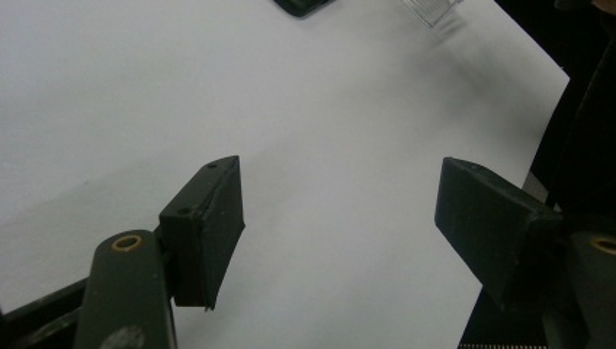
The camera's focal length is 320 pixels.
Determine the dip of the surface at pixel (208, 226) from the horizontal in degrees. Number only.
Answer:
64
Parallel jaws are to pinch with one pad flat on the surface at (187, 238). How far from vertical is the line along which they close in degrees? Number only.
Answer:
55
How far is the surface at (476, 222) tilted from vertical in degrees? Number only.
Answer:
20
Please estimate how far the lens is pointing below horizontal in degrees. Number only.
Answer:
53
